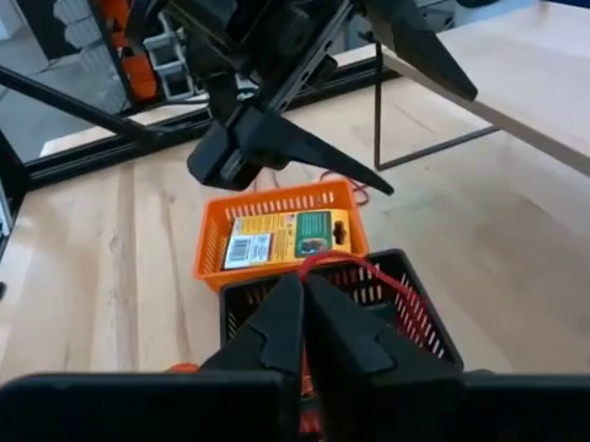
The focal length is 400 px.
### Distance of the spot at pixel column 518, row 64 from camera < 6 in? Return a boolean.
False

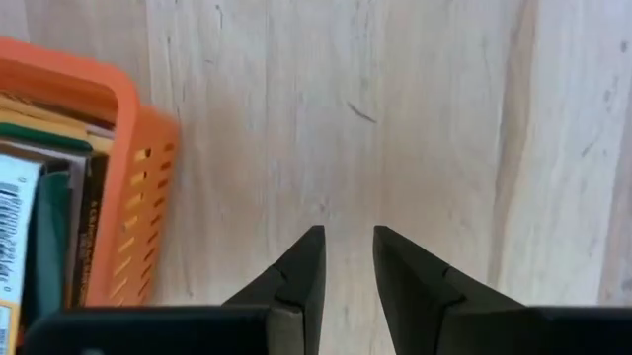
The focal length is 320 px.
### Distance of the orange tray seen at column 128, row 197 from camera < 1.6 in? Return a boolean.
False

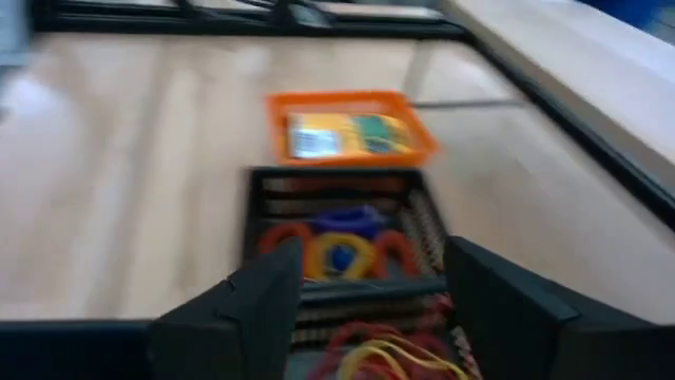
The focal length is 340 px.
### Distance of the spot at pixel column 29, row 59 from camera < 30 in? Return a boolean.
True

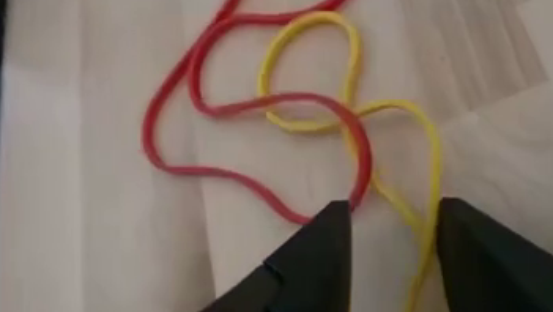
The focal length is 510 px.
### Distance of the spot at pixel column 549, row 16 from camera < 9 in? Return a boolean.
True

